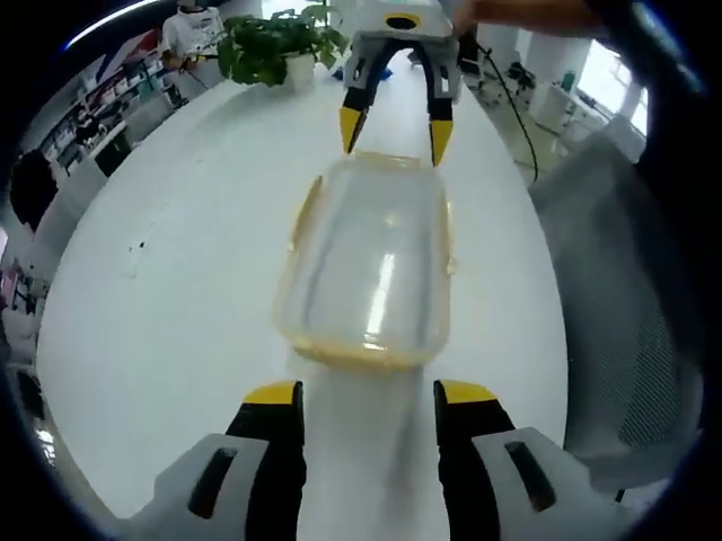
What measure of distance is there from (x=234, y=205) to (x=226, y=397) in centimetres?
24.0

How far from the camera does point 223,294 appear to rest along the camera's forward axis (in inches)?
8.56

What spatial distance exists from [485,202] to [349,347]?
25.6 cm

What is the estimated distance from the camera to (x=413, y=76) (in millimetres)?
620

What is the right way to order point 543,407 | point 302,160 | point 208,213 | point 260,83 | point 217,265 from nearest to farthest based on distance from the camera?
1. point 543,407
2. point 217,265
3. point 208,213
4. point 302,160
5. point 260,83

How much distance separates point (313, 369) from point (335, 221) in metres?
0.16

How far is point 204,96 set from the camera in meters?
0.67

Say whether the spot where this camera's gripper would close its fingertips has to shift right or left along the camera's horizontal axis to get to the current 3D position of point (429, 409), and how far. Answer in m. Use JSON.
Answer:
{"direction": "right", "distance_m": 0.053}

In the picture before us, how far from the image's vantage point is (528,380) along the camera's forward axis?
177mm

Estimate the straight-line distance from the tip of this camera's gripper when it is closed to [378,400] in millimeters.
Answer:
76

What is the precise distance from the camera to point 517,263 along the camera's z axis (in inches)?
9.58

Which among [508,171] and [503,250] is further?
[508,171]

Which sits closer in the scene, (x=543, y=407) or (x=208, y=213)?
(x=543, y=407)

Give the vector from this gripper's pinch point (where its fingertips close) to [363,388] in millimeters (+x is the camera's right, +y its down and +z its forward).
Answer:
(-1, 46, 56)

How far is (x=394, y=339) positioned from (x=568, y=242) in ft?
0.96

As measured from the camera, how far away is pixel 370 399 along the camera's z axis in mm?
175

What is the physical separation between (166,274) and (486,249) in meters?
0.40

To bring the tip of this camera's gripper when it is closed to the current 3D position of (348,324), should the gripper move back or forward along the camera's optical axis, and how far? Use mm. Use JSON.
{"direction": "forward", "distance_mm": 83}

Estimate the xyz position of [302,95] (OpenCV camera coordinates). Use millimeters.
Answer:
(-173, -467, 495)

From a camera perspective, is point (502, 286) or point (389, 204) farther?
point (389, 204)

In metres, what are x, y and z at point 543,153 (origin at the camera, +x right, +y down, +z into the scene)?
(1.933, -1.291, 1.877)

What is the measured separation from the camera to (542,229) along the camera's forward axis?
0.27 meters

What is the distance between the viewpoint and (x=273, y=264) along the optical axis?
23.7 cm

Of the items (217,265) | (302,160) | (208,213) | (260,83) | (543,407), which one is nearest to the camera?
(543,407)

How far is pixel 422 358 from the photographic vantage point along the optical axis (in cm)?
19.3

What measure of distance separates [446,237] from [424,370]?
0.481ft

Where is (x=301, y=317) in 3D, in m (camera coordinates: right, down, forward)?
(-0.060, 0.042, 0.210)
